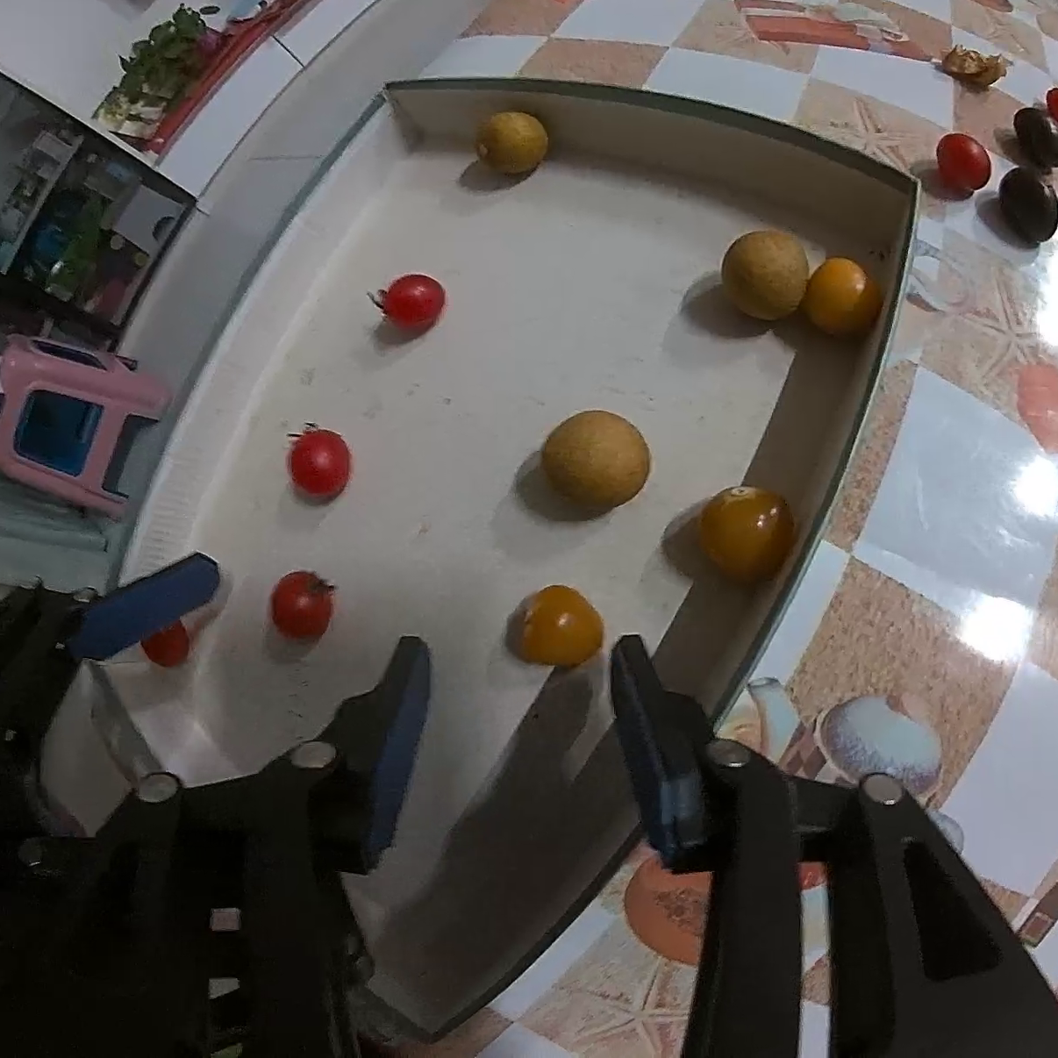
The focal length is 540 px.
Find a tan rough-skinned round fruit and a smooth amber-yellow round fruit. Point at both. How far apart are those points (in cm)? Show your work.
Tan rough-skinned round fruit: pixel (595, 468), depth ≈ 12.5 cm
Smooth amber-yellow round fruit: pixel (560, 625), depth ≈ 12.9 cm
Offset in the image plane ≈ 3.8 cm
Depth offset = 12.9 − 12.5 = 0.4 cm
Straight-line distance = √(offset in the image plane² + depth offset²) = √(3.8² + 0.4²) = 3.8 cm
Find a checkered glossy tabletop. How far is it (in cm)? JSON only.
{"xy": [970, 532], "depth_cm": 11.1}
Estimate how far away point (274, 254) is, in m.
0.181
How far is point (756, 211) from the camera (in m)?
0.144
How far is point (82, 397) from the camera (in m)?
0.934
